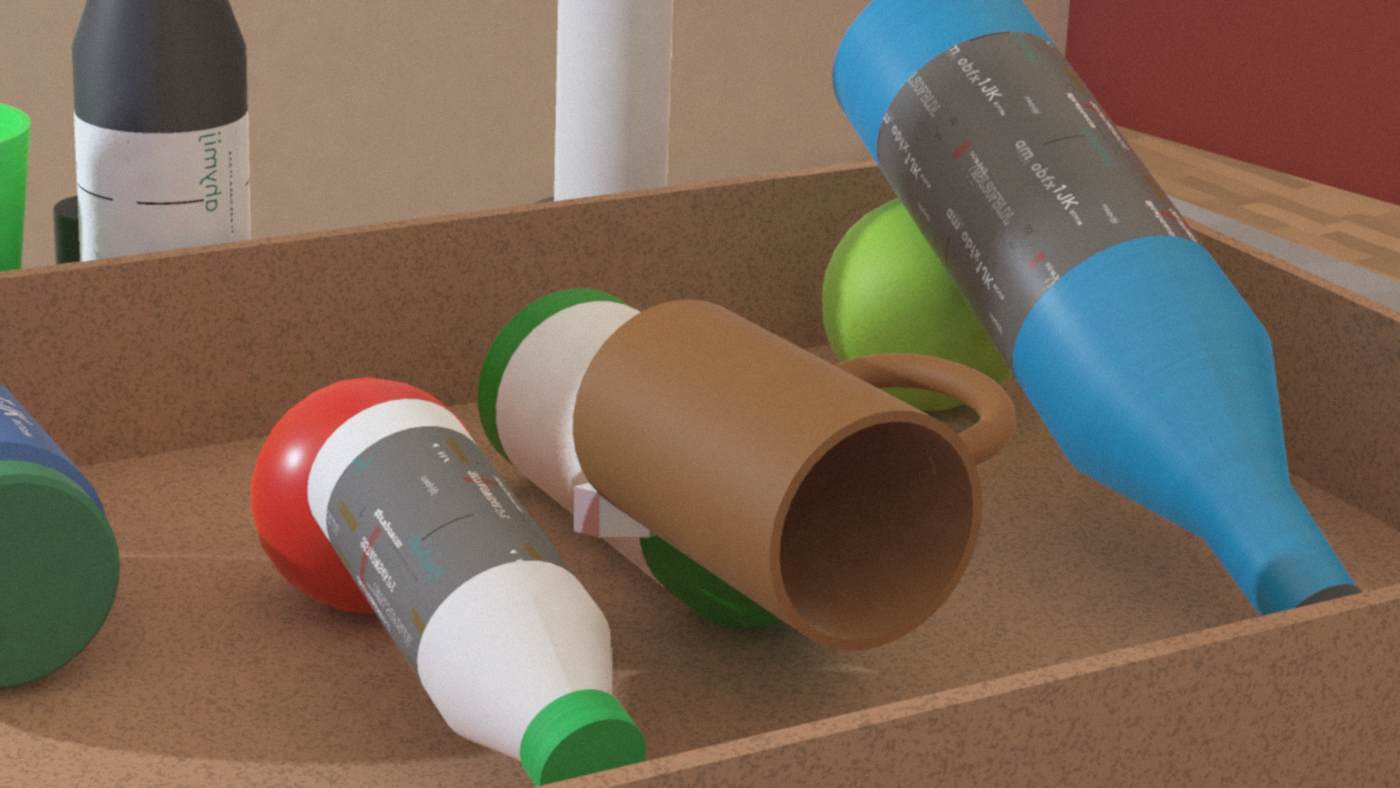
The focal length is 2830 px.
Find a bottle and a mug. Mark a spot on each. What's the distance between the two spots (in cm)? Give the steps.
Bottle: pixel (472, 591), depth ≈ 74.8 cm
Mug: pixel (743, 443), depth ≈ 74.2 cm
Gap across the image ≈ 8.1 cm
Depth gap = 74.8 - 74.2 = 0.6 cm
Total distance = √(gap across the image² + depth gap²) = √(8.1² + 0.6²) = 8.1 cm
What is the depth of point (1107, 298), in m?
0.90
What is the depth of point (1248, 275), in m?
1.02
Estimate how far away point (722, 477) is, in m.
0.74
